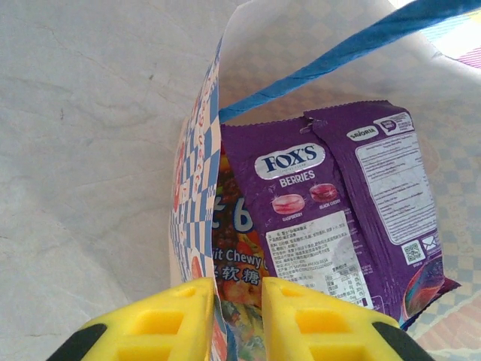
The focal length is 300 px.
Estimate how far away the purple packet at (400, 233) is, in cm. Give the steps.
Physical size ≈ 13.9 cm
Edges: (353, 103), (427, 305)
Size in pixels = √((427 − 353)² + (305 − 103)²) = 215 px
Distance from the camera = focal length × physical size / size in pixels = 300 × 13.9 / 215 = 19.4 cm
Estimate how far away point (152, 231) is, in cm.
34.7
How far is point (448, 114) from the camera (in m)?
0.227
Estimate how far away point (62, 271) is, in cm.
30.8
